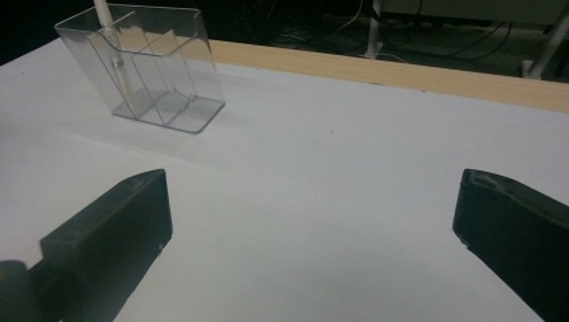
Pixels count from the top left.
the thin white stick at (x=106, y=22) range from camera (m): 0.28
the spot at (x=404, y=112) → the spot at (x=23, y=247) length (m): 0.35
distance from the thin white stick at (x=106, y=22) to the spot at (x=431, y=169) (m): 0.33
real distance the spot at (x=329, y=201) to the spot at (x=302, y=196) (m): 0.02
